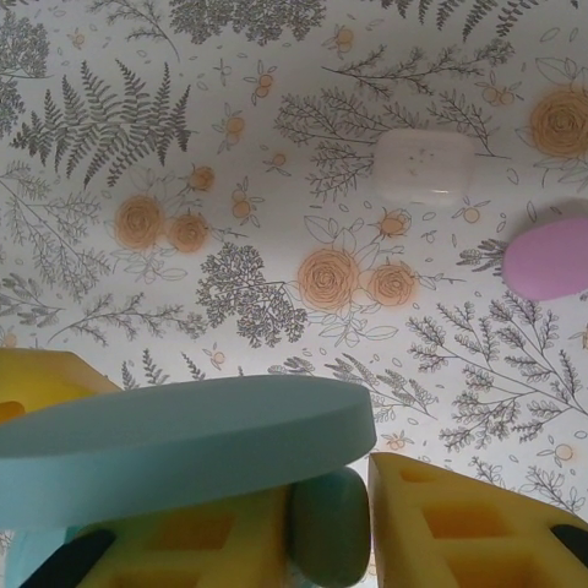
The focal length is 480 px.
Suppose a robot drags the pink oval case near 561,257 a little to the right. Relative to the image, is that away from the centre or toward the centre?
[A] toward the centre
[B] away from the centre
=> [B] away from the centre
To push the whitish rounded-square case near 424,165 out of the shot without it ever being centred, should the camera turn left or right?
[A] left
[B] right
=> [A] left
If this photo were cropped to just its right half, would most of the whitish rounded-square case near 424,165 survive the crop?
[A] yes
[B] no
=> [A] yes
